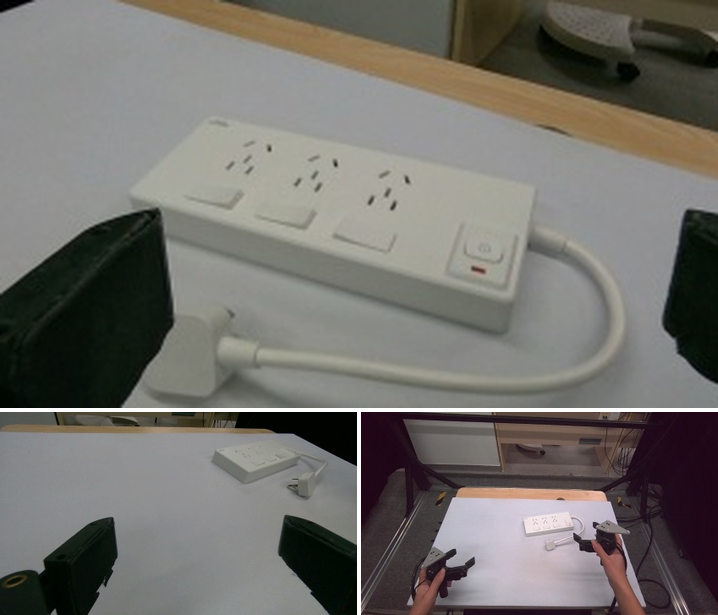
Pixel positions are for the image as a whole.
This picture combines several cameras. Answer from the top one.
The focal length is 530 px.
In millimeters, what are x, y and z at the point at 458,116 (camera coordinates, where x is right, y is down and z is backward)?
(73, -65, -390)

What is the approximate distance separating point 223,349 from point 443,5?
1.442m

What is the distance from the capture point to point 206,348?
21.1cm

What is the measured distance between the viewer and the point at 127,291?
0.078 meters

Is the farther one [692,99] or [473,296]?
[692,99]

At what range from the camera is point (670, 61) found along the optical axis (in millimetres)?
1764

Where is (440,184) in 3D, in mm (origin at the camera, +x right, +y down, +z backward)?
(45, -11, -292)

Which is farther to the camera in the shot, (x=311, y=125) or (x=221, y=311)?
(x=311, y=125)

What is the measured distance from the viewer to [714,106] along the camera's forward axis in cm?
155.6

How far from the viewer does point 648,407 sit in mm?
219

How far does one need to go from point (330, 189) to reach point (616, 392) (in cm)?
16.6

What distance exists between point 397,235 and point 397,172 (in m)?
0.051

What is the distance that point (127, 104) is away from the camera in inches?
16.13

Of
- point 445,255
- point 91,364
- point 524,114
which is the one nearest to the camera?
point 91,364

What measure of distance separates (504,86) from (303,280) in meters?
0.283

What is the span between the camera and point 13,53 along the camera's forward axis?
481 mm

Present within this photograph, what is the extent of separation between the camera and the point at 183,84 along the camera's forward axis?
43.2cm
